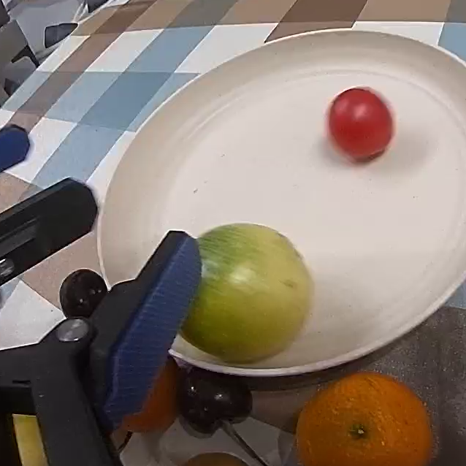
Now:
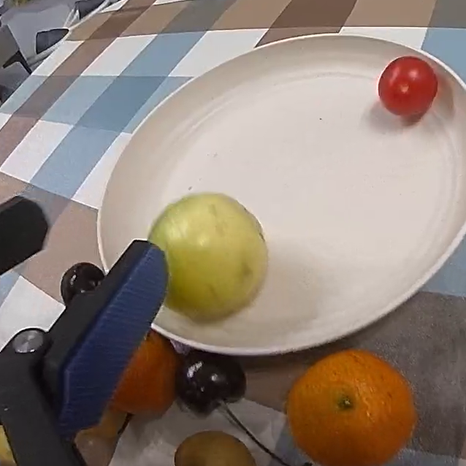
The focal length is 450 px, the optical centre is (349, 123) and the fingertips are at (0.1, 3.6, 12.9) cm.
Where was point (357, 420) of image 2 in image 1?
[371, 448]
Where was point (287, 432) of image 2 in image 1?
[296, 456]
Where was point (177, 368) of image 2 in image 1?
[180, 387]
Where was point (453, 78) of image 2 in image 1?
out of view
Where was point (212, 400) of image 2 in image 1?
[216, 420]
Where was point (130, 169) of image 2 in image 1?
[134, 168]
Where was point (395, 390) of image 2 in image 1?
[412, 417]
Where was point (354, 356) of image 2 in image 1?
[369, 380]
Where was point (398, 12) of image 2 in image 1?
[413, 7]
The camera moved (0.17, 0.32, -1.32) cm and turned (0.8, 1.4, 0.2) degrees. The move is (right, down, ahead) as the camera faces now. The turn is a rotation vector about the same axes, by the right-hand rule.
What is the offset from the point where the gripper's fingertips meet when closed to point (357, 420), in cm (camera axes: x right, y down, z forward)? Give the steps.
Match in image 1: (371, 448)
Lens distortion: too large to triangulate
Estimated depth ≈ 11.2 cm
Right of the camera ≈ 0.2 cm
Down from the camera ≈ 8.8 cm
Offset = (right, down, depth) - fingertips = (0.2, 8.8, 11.2) - (0.1, 3.6, 12.9) = (0.1, 5.2, -1.7) cm
Between the fingers? no
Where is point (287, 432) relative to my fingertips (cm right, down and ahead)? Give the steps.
Match in image 1: (296, 456)
Lens distortion: too large to triangulate
Estimated depth ≈ 13.8 cm
Right of the camera ≈ -2.3 cm
Down from the camera ≈ 11.5 cm
Offset = (right, down, depth) - fingertips = (-2.3, 11.5, 13.8) - (0.1, 3.6, 12.9) = (-2.4, 7.9, 0.9) cm
Between the fingers? no
